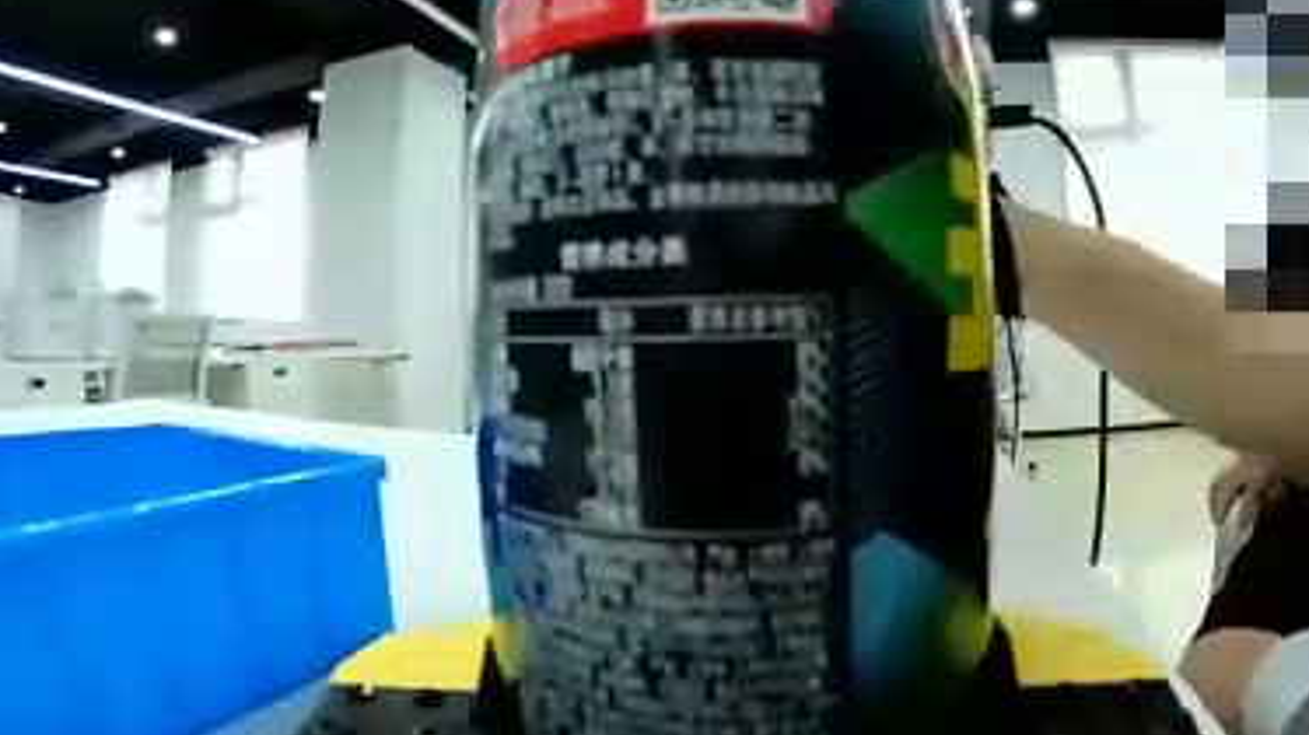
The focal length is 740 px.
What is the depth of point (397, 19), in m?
4.018
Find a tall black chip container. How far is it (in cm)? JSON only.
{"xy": [712, 369], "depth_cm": 6.6}
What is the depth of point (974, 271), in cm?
7.7
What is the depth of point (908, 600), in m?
0.070
